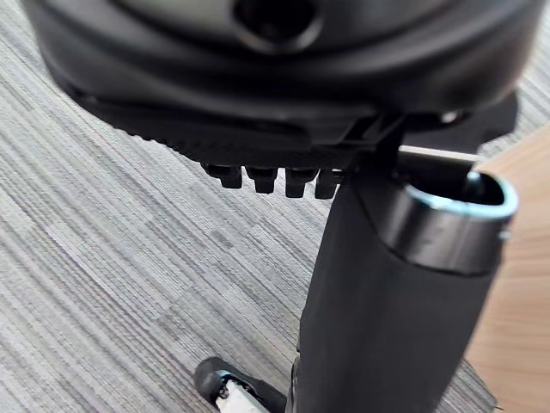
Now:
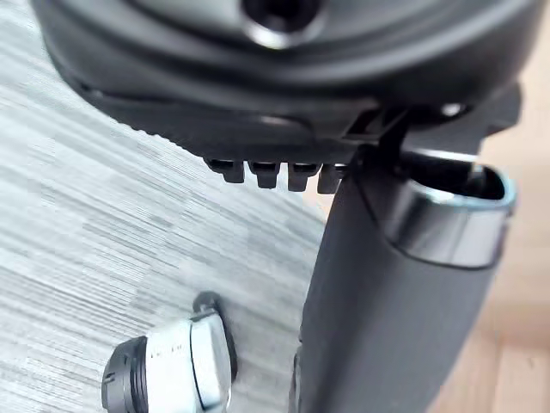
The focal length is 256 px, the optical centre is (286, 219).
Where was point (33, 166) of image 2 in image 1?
[122, 153]
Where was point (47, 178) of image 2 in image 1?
[130, 167]
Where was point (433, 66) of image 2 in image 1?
on the gripper
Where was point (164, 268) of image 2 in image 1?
[205, 290]
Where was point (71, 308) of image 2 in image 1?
[99, 305]
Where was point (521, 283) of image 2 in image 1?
out of view
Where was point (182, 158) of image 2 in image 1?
hidden
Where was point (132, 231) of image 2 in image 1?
[188, 238]
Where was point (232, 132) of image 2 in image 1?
on the gripper
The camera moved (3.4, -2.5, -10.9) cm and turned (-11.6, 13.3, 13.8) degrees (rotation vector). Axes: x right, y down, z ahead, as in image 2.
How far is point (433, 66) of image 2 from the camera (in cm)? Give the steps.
Same point in image 1: it moves with the camera, so can't triangulate
Depth by eye ~ 4.2 cm
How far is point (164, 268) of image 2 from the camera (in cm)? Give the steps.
Same point in image 1: (205, 290)
Lens distortion: small
With the camera's turn undone = (205, 290) rotated by (11.6, -13.3, -13.8) degrees = (154, 266)
Parallax in x = 154 - 164 = -10 px
Pixels from centre = 154 - 286 = -132 px
Depth = (focal length * move right - pixels from centre * move ahead) / parallax = (256 * 3.4 - (-132) * (-10.9)) / (-10) = (870.4 - 1438.8) / (-10) = -568.4 / (-10) = 56.8 cm
